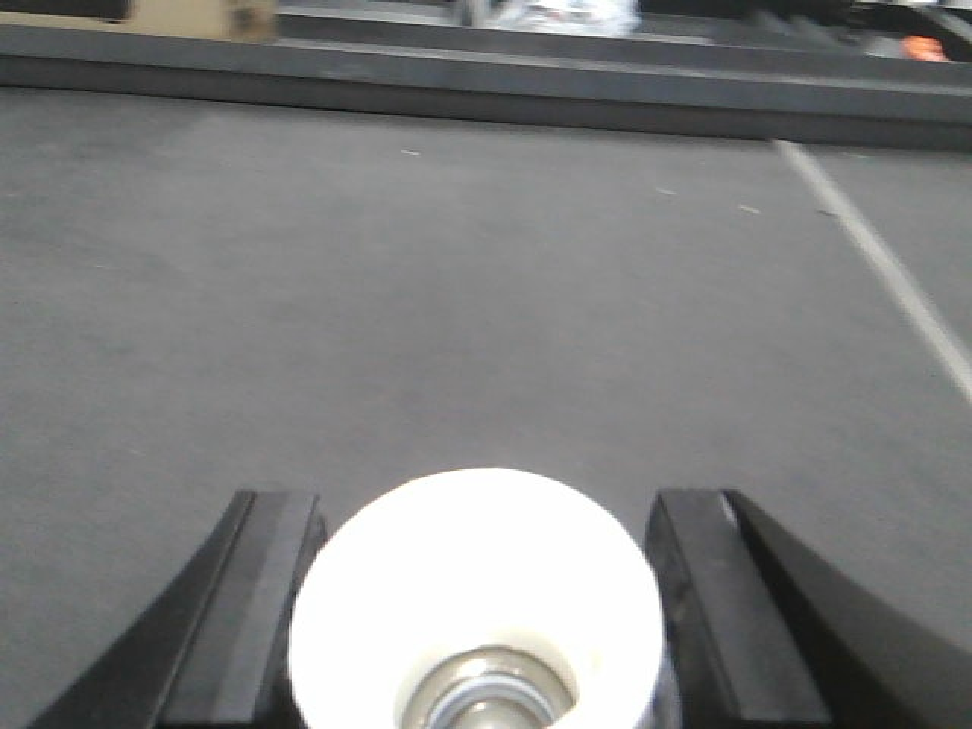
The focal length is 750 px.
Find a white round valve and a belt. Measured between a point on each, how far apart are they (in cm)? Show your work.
White round valve: at (473, 600), depth ≈ 12.2 cm
Belt: at (454, 274), depth ≈ 71.1 cm
Gap in the image plane ≈ 10.9 cm
Depth gap = 71.1 − 12.2 = 58.9 cm
Total distance = √(gap in the image plane² + depth gap²) = √(10.9² + 58.9²) = 59.9 cm
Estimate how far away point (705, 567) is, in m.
0.096
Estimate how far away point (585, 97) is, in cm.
98.6
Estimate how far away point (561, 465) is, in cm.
52.1
